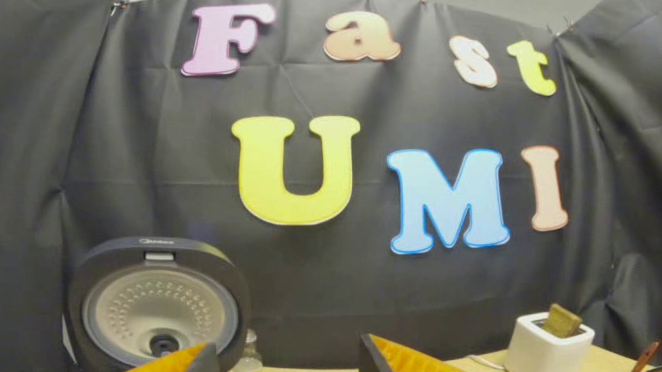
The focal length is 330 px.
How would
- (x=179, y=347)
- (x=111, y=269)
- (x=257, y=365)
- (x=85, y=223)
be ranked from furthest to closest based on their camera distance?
1. (x=85, y=223)
2. (x=257, y=365)
3. (x=179, y=347)
4. (x=111, y=269)

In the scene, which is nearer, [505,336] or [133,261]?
[133,261]

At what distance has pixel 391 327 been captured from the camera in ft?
2.664

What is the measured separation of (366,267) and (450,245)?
0.832ft

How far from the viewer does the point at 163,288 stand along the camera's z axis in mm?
348

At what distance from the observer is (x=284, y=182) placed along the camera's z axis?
2.801 ft

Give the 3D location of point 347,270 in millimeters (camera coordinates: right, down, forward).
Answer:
(48, 258, 832)

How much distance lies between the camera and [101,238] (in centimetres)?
73.9

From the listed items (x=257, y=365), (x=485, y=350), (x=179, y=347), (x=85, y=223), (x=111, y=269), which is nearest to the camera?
(x=111, y=269)

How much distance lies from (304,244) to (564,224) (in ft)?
2.915

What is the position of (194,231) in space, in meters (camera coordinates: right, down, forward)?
(-0.366, 0.142, 0.798)

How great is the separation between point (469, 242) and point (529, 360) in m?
0.433

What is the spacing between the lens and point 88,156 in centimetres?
77.1

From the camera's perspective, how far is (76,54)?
732 mm

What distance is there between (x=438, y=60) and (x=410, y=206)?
57.9 centimetres

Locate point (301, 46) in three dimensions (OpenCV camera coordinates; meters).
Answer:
(-0.086, -0.519, 0.952)

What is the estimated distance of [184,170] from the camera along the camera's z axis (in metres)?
0.824

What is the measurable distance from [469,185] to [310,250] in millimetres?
507

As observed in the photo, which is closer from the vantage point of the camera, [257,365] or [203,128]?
[257,365]

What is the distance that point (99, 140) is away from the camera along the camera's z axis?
0.787 meters

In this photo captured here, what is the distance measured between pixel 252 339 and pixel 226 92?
2.534 feet

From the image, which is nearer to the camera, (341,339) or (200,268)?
(200,268)

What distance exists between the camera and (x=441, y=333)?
813 mm
